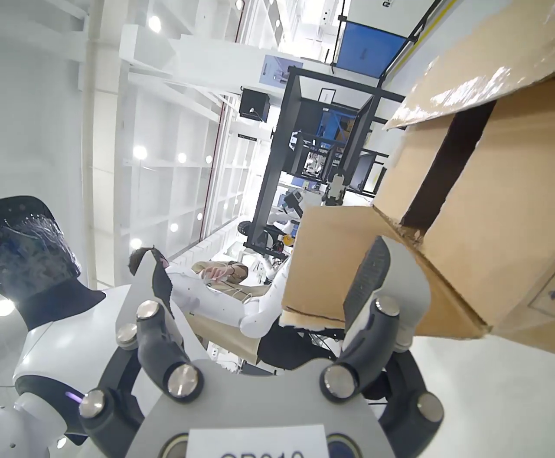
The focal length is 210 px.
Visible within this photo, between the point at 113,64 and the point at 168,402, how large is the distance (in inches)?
171.72

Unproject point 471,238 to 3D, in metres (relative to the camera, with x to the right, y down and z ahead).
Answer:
(0.147, 0.004, 0.144)

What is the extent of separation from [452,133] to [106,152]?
4279 millimetres

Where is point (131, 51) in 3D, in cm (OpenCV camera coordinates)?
(-195.8, -256.6, 272.2)

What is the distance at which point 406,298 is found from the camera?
0.244 ft

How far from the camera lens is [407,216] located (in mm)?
256

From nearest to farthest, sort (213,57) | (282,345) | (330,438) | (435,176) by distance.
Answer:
(330,438) → (435,176) → (282,345) → (213,57)

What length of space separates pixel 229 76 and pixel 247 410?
412.3 cm

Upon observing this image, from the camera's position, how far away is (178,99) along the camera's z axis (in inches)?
160.33

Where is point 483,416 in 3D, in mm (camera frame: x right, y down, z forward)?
(256, 217, 220)

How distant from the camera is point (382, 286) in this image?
0.246 feet

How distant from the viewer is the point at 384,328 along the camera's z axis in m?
0.066

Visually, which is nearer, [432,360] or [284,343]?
[432,360]

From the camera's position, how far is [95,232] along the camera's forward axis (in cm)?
369.2

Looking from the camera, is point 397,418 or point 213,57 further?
point 213,57

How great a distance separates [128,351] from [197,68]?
4349 mm

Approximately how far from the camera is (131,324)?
0.078 m

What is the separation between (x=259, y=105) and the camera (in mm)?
3260

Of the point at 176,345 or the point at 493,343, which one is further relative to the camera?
the point at 493,343

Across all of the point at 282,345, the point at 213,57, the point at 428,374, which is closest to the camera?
the point at 428,374

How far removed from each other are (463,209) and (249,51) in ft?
13.247

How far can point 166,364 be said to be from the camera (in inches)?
2.40

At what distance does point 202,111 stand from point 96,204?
2900mm
